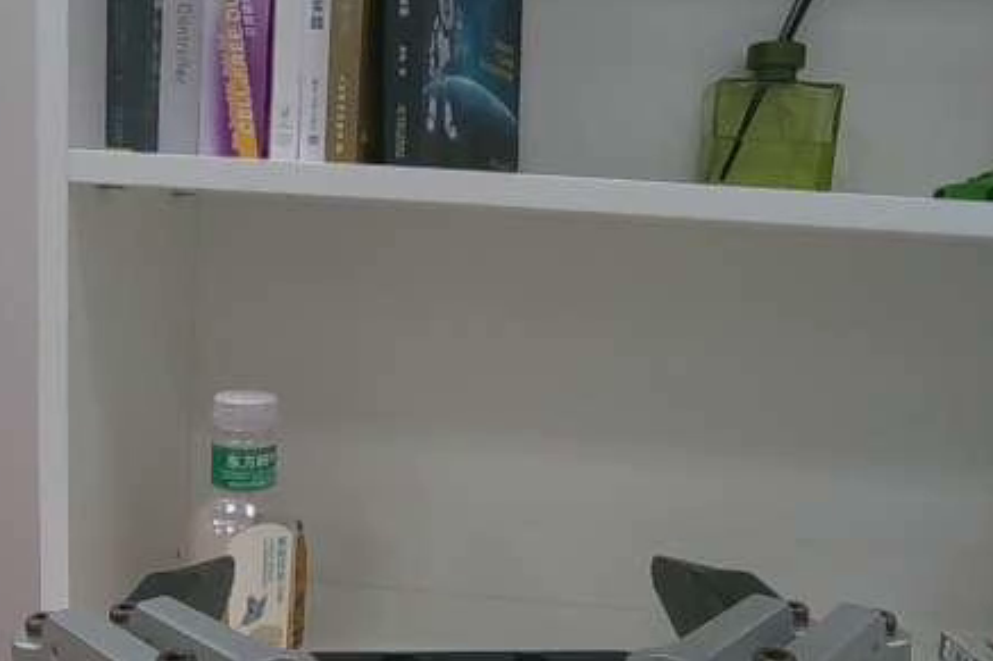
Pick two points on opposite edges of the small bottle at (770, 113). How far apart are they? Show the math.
Actual size ≈ 9.0 cm
Edge pixels: (709, 106), (839, 122)
Size in pixels = √((839 − 709)² + (122 − 106)²) = 131 px
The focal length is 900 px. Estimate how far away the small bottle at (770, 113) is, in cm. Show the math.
Distance from the camera = focal length × actual size / size in pixels = 900 × 9.0 / 131 = 61.8 cm
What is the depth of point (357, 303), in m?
0.715
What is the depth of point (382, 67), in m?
0.511
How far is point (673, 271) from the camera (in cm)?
68.9
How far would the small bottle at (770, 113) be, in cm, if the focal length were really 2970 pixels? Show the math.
Distance from the camera = focal length × actual size / size in pixels = 2970 × 9.0 / 131 = 204.0 cm
